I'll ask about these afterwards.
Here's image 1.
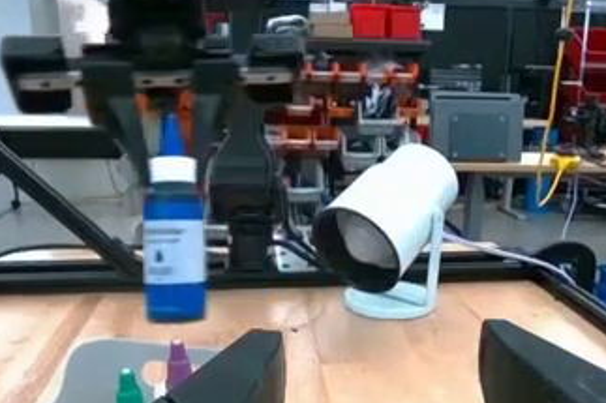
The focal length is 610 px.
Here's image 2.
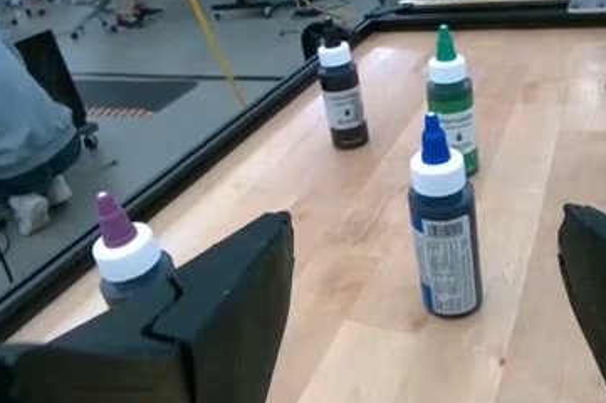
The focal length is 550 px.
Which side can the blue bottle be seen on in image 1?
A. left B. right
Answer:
A
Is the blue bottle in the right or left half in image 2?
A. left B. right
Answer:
B
